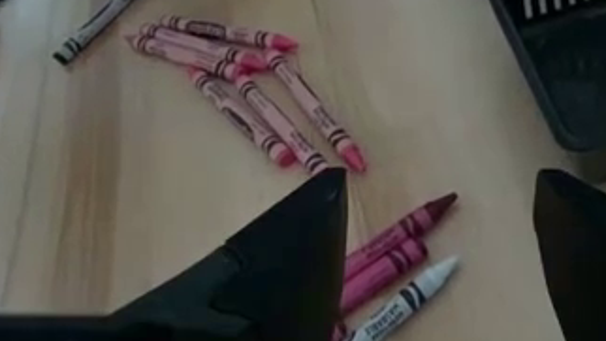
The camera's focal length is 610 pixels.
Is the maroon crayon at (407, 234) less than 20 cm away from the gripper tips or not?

yes

